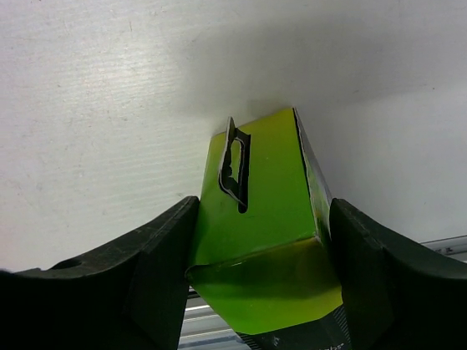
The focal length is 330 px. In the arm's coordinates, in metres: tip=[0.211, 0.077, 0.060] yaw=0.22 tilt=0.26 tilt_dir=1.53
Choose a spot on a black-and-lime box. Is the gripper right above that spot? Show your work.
Black-and-lime box: at (261, 268)
Spot straight below the gripper: (259, 198)
Error right in the image ≈ -0.002 m
Error up in the image ≈ 0.005 m, ignoring height (the point only appears below the landing spot because of the viewpoint)
Image right, in the arm's axes = (cos(yaw), sin(yaw)) = (cos(0.22), sin(0.22)) = (0.976, 0.218)
Image up, in the arm's axes = (-sin(yaw), cos(yaw)) = (-0.218, 0.976)
Move = error right × image right + error up × image up = -0.002 × (0.976, 0.218) + 0.005 × (-0.218, 0.976) = (-0.003, 0.004) m
New position = tip + move = (0.211, 0.077) + (-0.003, 0.004) = (0.208, 0.081) m
Length of the move = √((-0.003)² + 0.004²) = 0.005 m
Lined up (within 0.02 m)? 0.005 < 0.02, so yes
